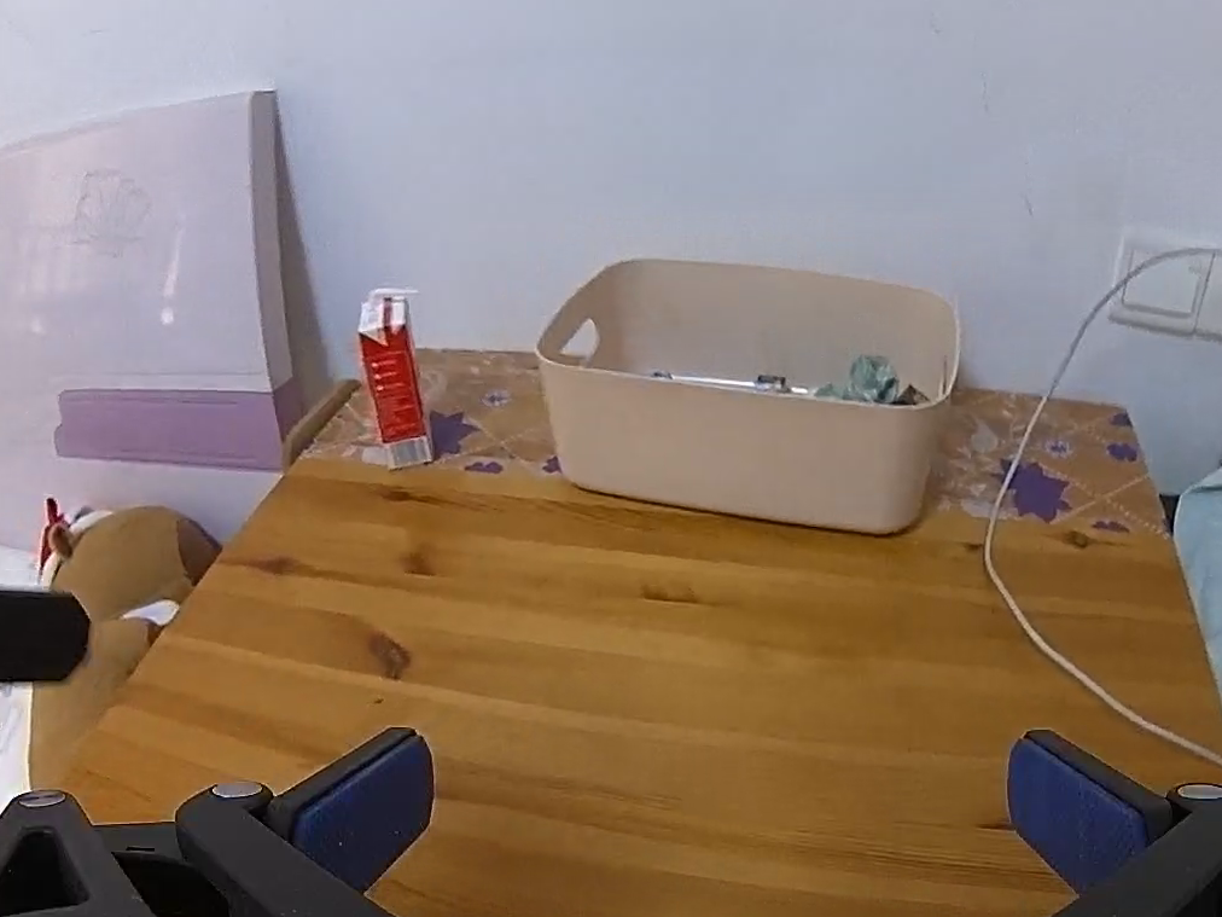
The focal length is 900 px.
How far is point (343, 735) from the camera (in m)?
0.493
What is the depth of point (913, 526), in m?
0.652
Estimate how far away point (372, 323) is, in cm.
63.3
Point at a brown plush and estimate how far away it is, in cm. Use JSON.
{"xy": [124, 561], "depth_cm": 78.4}
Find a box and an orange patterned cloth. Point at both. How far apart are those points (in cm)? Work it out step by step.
Box: pixel (688, 404), depth ≈ 58.4 cm
Orange patterned cloth: pixel (1084, 474), depth ≈ 70.2 cm
Offset in the image plane ≈ 31.8 cm
Depth offset = 70.2 − 58.4 = 11.8 cm
Total distance = √(offset in the image plane² + depth offset²) = √(31.8² + 11.8²) = 33.9 cm
